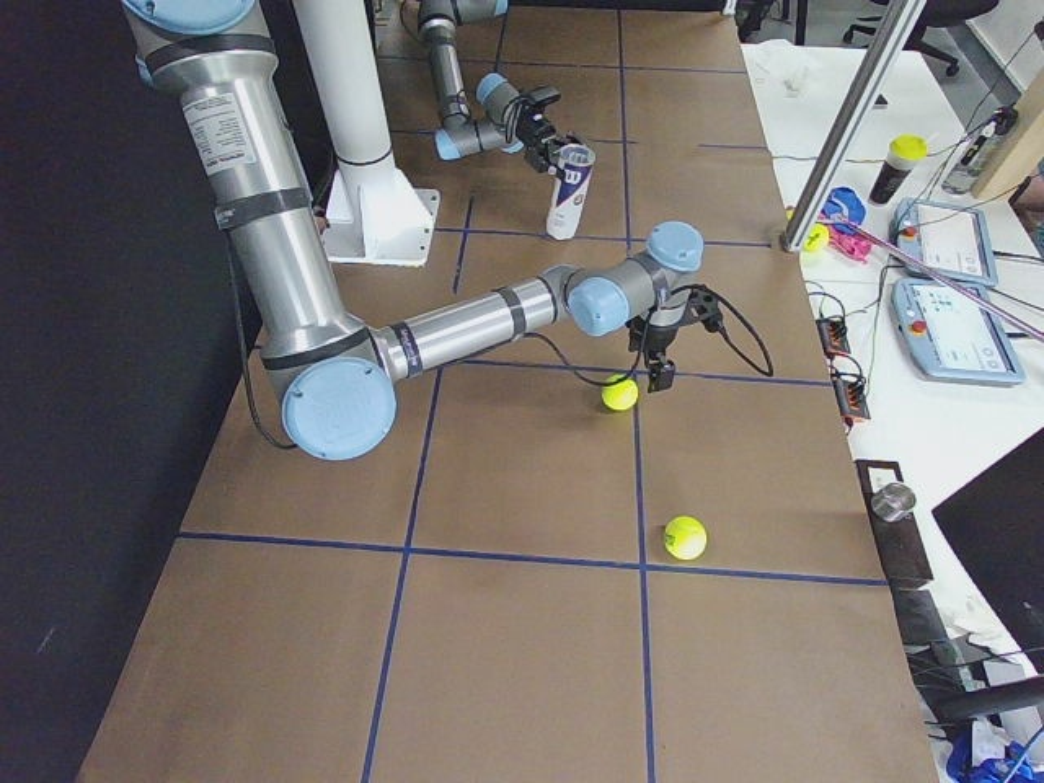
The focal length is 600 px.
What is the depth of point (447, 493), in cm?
108.2
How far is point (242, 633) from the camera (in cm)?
94.5
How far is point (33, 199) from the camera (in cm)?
76.0
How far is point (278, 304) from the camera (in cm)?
61.2
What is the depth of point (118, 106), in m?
0.90
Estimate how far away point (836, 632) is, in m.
0.94
